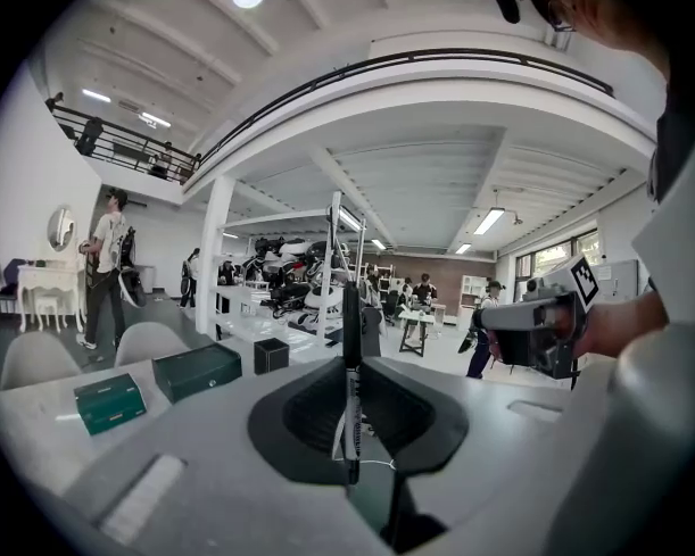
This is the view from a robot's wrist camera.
The distance of the pen holder seen at (x=271, y=356) from point (x=463, y=306) is about 19.1 ft.
In this image, the depth of point (x=203, y=285) is roughly 6.9 ft.
From where the picture was taken, the pen holder seen at (x=271, y=356) is about 1.7 ft away.
